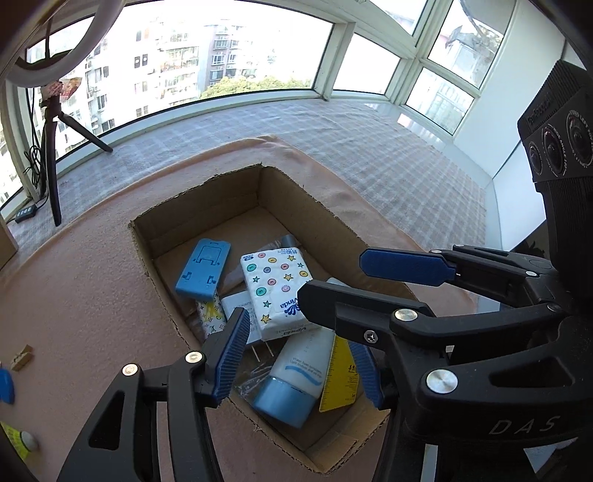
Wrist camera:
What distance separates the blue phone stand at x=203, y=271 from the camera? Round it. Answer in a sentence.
Measured from the camera, the blue phone stand at x=203, y=271 is 8 inches away.
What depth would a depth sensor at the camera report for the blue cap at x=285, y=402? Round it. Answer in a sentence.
Looking through the camera, the blue cap at x=285, y=402 is about 6 inches away.
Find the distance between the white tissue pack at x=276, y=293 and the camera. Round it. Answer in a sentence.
In camera coordinates, the white tissue pack at x=276, y=293 has a depth of 7 inches.
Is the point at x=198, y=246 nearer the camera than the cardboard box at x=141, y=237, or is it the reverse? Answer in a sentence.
Between the point at x=198, y=246 and the cardboard box at x=141, y=237, the lens is nearest to the cardboard box at x=141, y=237.
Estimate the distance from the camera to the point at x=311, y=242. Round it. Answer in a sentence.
From the lens, the point at x=311, y=242 is about 10 inches away.
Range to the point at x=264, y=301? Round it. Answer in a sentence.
The point at x=264, y=301 has a depth from the camera of 7 inches.
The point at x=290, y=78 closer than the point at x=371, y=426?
No.
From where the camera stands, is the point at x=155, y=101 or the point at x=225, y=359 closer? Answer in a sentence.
Out of the point at x=155, y=101 and the point at x=225, y=359, closest to the camera is the point at x=225, y=359.
